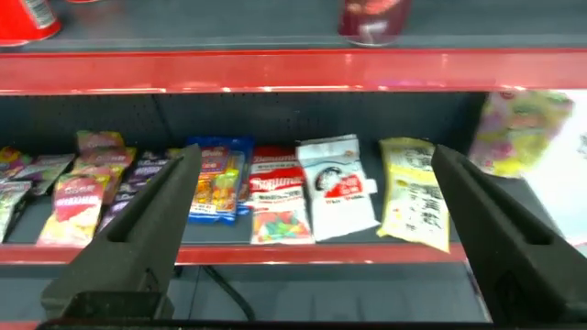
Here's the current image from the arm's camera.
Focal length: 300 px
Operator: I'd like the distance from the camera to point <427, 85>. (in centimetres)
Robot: 30.7 cm.
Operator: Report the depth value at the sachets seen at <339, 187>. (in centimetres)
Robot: Roughly 64.9 cm.
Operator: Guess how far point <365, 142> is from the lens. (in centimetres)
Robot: Approximately 78.6 cm.
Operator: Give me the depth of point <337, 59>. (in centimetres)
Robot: Its depth is about 29.7 cm.
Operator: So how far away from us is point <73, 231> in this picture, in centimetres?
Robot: Close to 62.6 cm.
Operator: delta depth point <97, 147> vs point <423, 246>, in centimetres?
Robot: 18.5 cm behind.
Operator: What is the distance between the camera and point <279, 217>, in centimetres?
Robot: It's about 61.9 cm away.
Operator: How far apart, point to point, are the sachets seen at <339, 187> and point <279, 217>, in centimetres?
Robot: Close to 14.5 cm.
